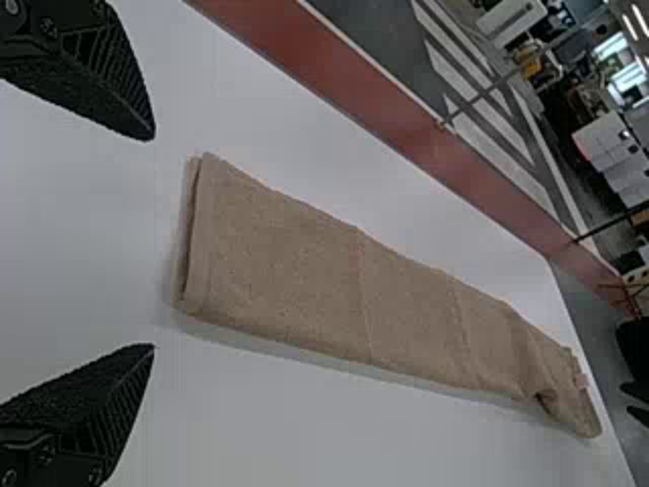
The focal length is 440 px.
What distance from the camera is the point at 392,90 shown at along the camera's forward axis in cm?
334.5

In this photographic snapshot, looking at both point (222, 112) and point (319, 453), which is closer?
point (319, 453)

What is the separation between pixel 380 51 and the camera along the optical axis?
137.66 inches

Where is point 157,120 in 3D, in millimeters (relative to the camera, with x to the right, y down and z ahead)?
(-152, -112, 397)

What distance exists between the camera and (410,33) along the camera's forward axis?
4.365 metres

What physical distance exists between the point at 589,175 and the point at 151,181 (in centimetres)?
853.5

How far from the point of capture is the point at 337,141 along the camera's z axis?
2.018 feet

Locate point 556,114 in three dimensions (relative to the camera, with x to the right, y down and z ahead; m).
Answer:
(3.866, -2.148, 7.254)

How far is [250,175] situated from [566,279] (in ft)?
15.008

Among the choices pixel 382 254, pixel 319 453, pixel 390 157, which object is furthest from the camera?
pixel 390 157

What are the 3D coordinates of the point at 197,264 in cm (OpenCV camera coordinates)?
(-9.8, 1.6, 34.1)

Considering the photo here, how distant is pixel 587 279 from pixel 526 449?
504.2 cm

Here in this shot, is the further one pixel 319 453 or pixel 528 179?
pixel 528 179

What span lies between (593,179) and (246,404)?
859.1 cm

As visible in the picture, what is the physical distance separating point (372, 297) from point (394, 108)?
2.929 metres

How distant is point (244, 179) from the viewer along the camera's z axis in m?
0.431

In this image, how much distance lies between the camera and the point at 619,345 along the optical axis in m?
4.382

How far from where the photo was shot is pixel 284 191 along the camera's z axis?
47.9cm

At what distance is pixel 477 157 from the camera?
4.067 m

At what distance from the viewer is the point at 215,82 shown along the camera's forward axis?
1.586 ft

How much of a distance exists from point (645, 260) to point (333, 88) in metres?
5.358

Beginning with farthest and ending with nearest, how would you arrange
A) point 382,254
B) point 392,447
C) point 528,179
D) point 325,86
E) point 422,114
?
1. point 528,179
2. point 422,114
3. point 325,86
4. point 382,254
5. point 392,447

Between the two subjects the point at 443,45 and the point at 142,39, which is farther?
the point at 443,45
